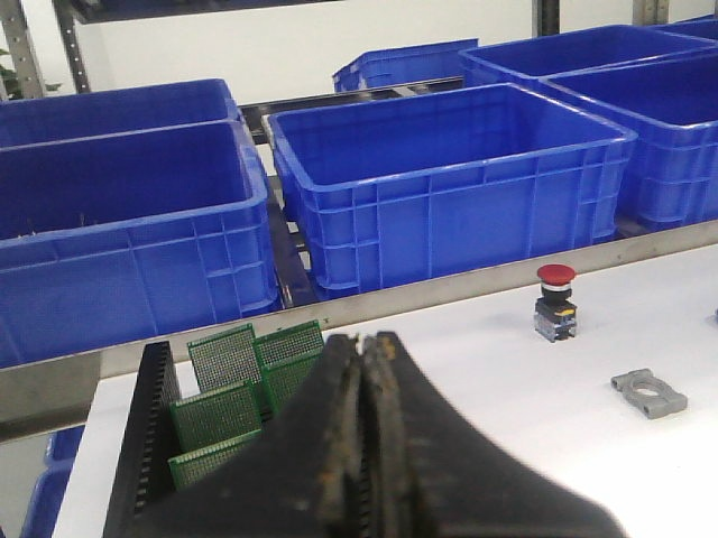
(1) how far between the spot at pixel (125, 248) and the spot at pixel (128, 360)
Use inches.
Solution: 5.0
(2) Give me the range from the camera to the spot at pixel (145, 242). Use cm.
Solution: 53.3
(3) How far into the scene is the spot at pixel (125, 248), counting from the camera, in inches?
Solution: 20.9
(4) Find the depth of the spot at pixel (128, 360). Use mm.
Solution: 576
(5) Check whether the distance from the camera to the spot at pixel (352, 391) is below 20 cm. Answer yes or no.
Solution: Yes.
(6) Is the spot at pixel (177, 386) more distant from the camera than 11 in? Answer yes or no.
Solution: Yes.
